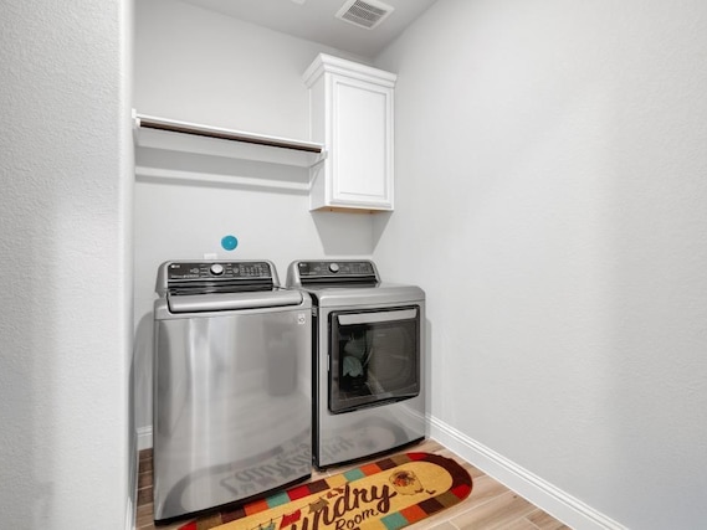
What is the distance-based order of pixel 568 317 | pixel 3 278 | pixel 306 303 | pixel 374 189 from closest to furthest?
pixel 3 278
pixel 568 317
pixel 306 303
pixel 374 189

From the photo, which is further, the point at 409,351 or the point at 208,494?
the point at 409,351

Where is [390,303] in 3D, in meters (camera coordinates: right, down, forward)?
(0.21, 0.21, 2.06)

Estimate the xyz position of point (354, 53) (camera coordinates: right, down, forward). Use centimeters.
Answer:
(1, -155, 277)

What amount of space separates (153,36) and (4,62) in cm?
141

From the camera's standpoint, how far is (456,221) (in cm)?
206

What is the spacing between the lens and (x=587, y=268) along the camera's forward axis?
4.64 ft

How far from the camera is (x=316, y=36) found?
255 cm

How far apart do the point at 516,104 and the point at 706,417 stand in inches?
54.4

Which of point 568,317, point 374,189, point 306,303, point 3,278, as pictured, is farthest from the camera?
point 374,189

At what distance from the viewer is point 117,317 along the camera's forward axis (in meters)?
1.15

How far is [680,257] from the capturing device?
1.15 m

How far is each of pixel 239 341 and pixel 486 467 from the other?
53.7 inches

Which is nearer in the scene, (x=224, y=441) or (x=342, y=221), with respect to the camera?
(x=224, y=441)

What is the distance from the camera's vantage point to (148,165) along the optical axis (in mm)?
2168

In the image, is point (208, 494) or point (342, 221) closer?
point (208, 494)

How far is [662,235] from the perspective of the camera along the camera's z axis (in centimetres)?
119

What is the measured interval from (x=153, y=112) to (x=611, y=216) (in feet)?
7.70

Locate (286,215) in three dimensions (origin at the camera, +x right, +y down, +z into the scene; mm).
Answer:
(-444, -331, 2545)

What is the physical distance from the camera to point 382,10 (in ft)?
7.39

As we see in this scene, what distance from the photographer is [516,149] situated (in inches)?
67.1

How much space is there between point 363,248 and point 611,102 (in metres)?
1.79

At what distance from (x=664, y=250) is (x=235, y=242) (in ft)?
6.90
